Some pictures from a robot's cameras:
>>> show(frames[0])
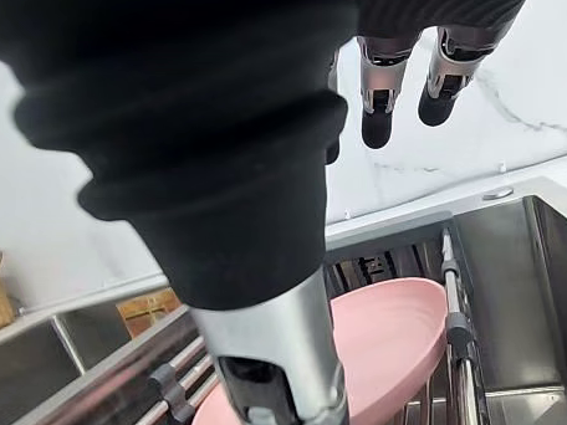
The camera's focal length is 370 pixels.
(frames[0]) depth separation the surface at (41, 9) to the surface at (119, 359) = 9.1 inches
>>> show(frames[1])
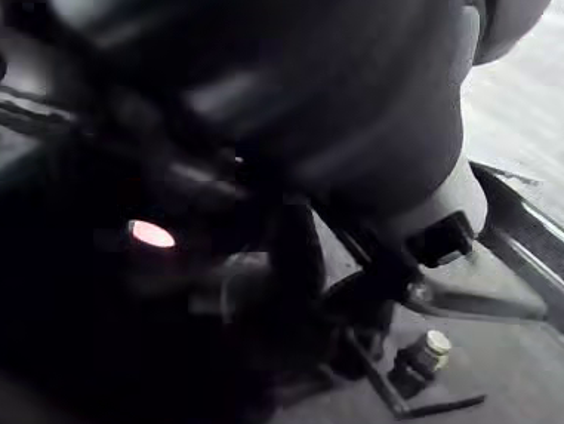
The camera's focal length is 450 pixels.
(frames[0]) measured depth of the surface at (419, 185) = 19.0 inches
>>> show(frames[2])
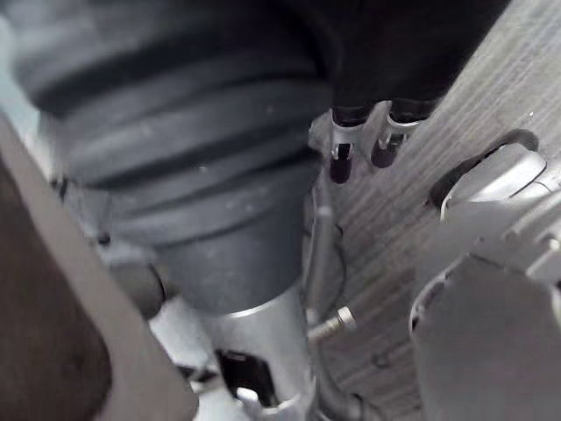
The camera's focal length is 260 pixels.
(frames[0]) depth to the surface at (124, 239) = 26.0 inches
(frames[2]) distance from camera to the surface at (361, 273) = 26.5 inches
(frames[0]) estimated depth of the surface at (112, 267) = 26.8 inches
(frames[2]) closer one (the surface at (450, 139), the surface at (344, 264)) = the surface at (450, 139)
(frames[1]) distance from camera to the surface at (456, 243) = 5.3 inches
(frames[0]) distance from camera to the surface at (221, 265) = 2.4 inches
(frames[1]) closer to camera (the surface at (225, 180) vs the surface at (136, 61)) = the surface at (136, 61)
